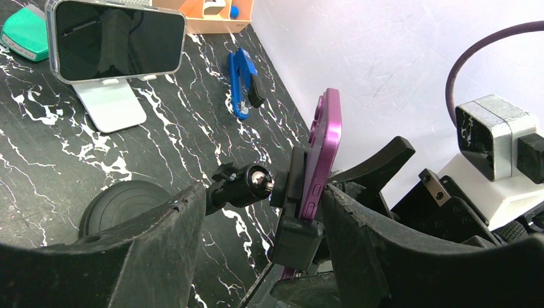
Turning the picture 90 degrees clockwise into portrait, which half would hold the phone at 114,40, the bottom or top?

top

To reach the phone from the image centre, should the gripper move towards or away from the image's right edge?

away from

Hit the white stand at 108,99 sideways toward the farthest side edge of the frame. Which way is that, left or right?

right

